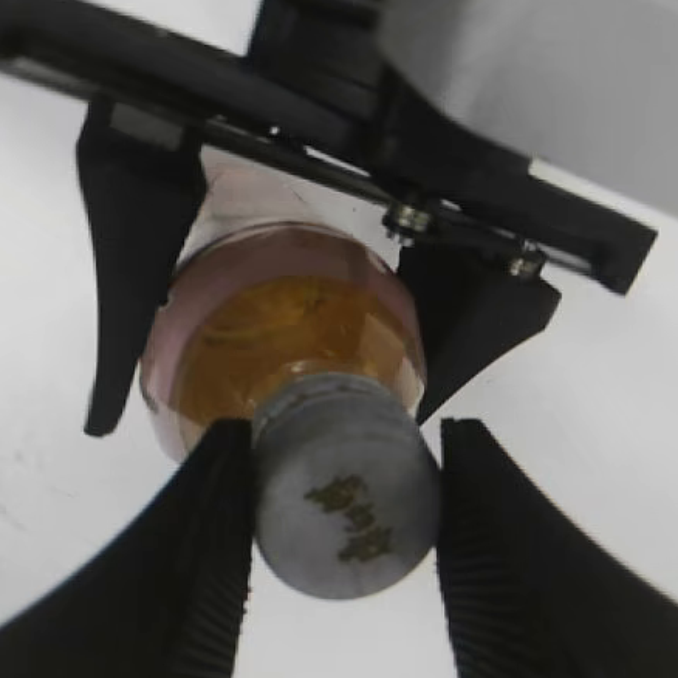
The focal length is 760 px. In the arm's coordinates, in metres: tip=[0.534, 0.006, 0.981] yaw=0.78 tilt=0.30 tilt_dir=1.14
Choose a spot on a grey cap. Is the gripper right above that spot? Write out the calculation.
Grey cap: pixel (345, 505)
Where the gripper would land: (349, 480)
Gap right in the picture ≈ -0.006 m
Gap up in the picture ≈ 0.006 m (measured parallel to the ground, though from here the point appears below the landing spot)
Picture right, in the arm's axes = (cos(yaw), sin(yaw)) = (cos(0.78), sin(0.78)) = (0.711, 0.703)
Picture up, in the arm's axes = (-sin(yaw), cos(yaw)) = (-0.703, 0.711)
Move = gap right × picture right + gap up × picture up = -0.006 × (0.711, 0.703) + 0.006 × (-0.703, 0.711) = (-0.008, 0.000) m
New position = tip + move = (0.534, 0.006) + (-0.008, 0.000) = (0.526, 0.006) m
Length of the move = √((-0.008)² + 0.000²) = 0.008 m
Lined up (within 0.02 m)? 0.008 < 0.02, so yes
